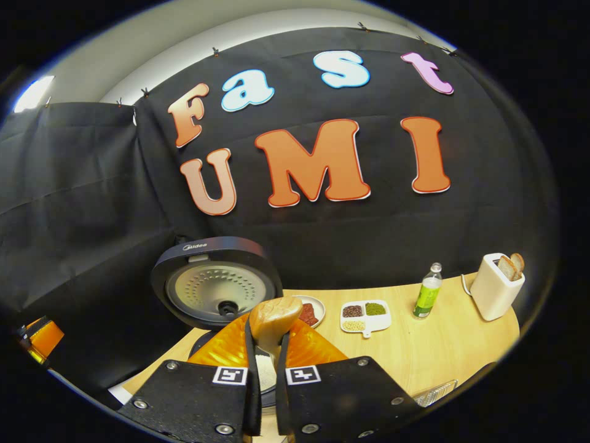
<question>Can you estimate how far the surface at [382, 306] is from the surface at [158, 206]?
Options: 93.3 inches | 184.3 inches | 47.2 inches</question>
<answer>47.2 inches</answer>
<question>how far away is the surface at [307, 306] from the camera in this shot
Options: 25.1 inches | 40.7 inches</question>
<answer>25.1 inches</answer>
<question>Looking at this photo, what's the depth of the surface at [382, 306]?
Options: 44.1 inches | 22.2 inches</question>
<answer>22.2 inches</answer>
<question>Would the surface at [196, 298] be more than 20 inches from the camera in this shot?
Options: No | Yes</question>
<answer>No</answer>
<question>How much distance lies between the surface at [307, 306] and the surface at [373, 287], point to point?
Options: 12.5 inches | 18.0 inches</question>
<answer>12.5 inches</answer>
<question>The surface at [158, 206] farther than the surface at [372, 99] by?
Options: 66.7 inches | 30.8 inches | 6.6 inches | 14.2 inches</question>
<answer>14.2 inches</answer>
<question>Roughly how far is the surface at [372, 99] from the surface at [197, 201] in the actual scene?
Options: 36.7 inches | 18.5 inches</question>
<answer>36.7 inches</answer>
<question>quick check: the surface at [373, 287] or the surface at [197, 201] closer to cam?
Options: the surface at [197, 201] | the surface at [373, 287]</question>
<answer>the surface at [373, 287]</answer>
